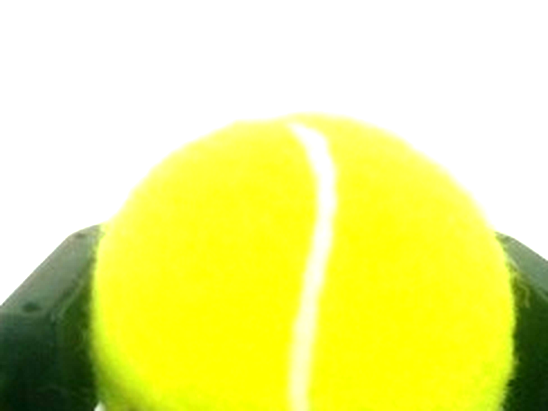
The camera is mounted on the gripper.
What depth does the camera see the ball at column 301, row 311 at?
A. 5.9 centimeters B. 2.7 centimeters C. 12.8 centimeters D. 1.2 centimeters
A. 5.9 centimeters
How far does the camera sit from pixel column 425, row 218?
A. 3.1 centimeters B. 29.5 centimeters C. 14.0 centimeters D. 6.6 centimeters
D. 6.6 centimeters
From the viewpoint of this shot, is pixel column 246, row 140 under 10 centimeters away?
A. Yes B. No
A. Yes
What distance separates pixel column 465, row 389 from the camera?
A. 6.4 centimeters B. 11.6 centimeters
A. 6.4 centimeters
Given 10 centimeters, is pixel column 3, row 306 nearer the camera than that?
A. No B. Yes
B. Yes
